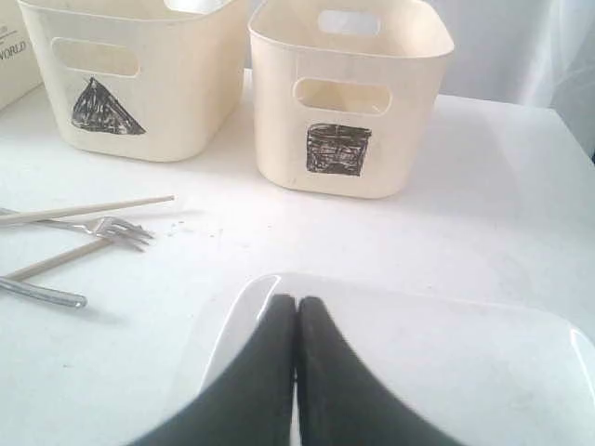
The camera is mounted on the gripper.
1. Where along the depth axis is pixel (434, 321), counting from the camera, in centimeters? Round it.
34 centimeters
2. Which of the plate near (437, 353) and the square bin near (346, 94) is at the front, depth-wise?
The plate
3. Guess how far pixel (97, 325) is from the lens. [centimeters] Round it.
32 centimeters
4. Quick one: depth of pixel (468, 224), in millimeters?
440 millimeters
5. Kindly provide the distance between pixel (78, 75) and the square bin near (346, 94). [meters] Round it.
0.33 meters
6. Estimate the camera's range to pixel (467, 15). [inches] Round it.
27 inches
